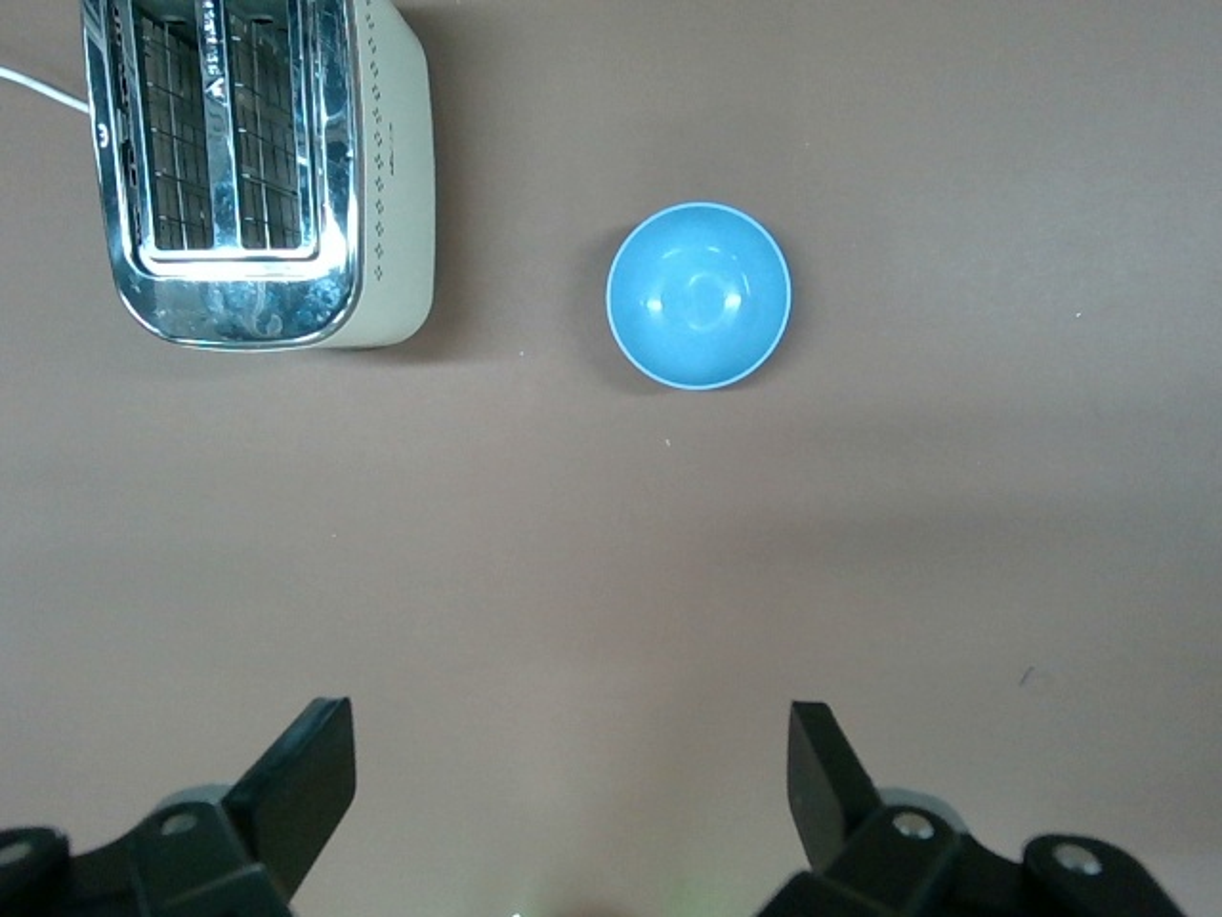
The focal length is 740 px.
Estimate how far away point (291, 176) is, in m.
0.460
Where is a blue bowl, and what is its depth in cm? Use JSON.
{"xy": [699, 297], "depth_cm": 57.1}
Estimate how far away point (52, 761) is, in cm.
68.0
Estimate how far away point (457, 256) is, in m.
0.595
